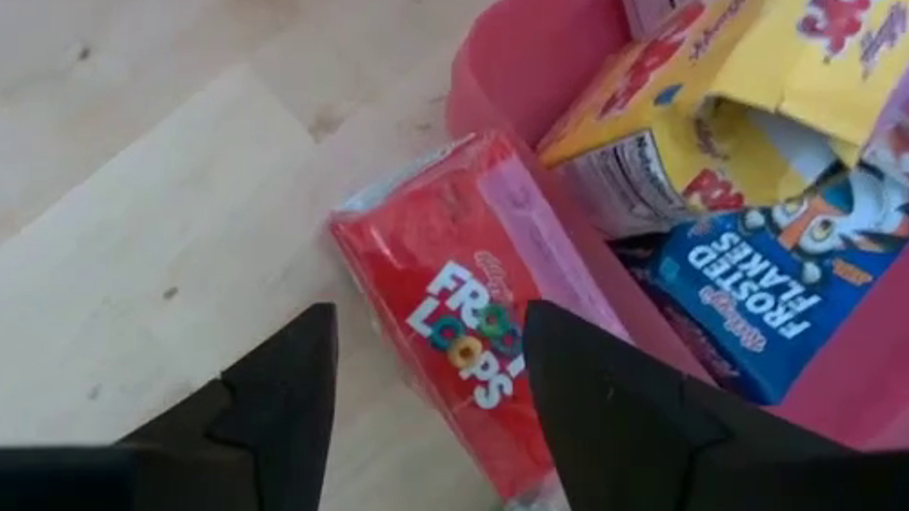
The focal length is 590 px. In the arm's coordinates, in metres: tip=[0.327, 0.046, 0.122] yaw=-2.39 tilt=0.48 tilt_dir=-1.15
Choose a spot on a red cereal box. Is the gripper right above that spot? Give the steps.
Red cereal box: pixel (449, 233)
Spot straight below the gripper: (399, 314)
Gap right in the picture ≈ 0.012 m
Gap up in the picture ≈ 0.019 m
Picture right, in the arm's axes = (cos(yaw), sin(yaw)) = (cos(-2.39), sin(-2.39)) = (-0.731, -0.683)
Picture up, in the arm's axes = (-sin(yaw), cos(yaw)) = (0.683, -0.731)
Move = gap right * picture right + gap up * picture up = 0.012 * (-0.731, -0.683) + 0.019 * (0.683, -0.731) = (0.004, -0.022) m
Goal = tip + move = (0.327, 0.046) + (0.004, -0.022) = (0.331, 0.024) m
Length of the move = sqrt(0.004^2 + (-0.022)^2) = 0.022 m
Lined up (within 0.02 m)? 0.022 >= 0.02, so no
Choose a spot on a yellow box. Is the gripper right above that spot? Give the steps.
Yellow box: pixel (733, 110)
Spot straight below the gripper: (399, 314)
Gap right in the picture ≈ 0.077 m
Gap up in the picture ≈ 0.047 m
Picture right, in the arm's axes = (cos(yaw), sin(yaw)) = (cos(-2.39), sin(-2.39)) = (-0.731, -0.683)
Picture up, in the arm's axes = (-sin(yaw), cos(yaw)) = (0.683, -0.731)
Move = gap right * picture right + gap up * picture up = 0.077 * (-0.731, -0.683) + 0.047 * (0.683, -0.731) = (-0.024, -0.087) m
Goal = tip + move = (0.327, 0.046) + (-0.024, -0.087) = (0.303, -0.041) m
Length of the move = sqrt((-0.024)^2 + (-0.087)^2) = 0.090 m
Lined up (within 0.02 m)? 0.090 >= 0.02, so no
